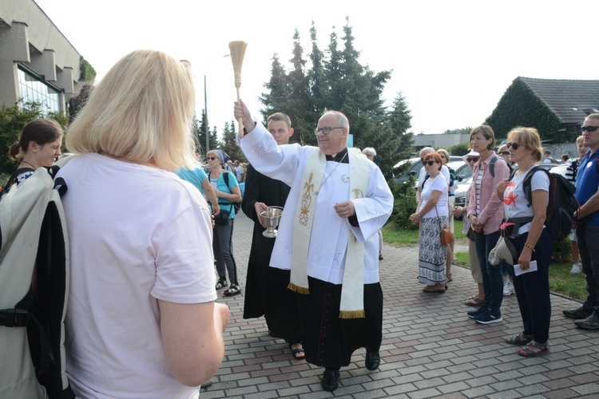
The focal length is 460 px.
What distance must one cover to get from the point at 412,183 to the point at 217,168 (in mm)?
9387

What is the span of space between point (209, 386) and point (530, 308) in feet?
9.89

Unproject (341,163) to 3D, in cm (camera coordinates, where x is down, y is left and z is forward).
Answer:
(-32, -37, 400)

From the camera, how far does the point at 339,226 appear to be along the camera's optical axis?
3.80 m

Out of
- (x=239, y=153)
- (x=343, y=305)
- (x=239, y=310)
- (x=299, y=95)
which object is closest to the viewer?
(x=343, y=305)

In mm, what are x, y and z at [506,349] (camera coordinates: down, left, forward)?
(1478, -2046, 4512)

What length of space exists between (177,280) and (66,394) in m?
0.48

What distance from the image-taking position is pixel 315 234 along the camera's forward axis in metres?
3.85

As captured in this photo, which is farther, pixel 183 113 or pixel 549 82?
pixel 549 82

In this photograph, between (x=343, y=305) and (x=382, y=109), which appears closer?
(x=343, y=305)

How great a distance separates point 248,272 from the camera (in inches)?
195

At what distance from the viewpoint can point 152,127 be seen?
52.4 inches

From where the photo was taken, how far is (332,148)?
3969mm

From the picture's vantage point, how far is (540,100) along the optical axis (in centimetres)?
2867

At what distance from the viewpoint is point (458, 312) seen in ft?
18.9

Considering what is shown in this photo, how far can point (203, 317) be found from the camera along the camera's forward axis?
127 cm

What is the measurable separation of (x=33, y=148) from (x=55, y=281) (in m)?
3.06

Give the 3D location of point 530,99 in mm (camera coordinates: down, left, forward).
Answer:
(-6426, -14823, 29297)

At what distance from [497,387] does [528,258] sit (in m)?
1.18

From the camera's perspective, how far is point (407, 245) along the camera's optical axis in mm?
10836

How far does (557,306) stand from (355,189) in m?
3.70

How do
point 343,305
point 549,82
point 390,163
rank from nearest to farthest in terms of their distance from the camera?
point 343,305 < point 390,163 < point 549,82

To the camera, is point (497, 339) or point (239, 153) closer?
point (497, 339)
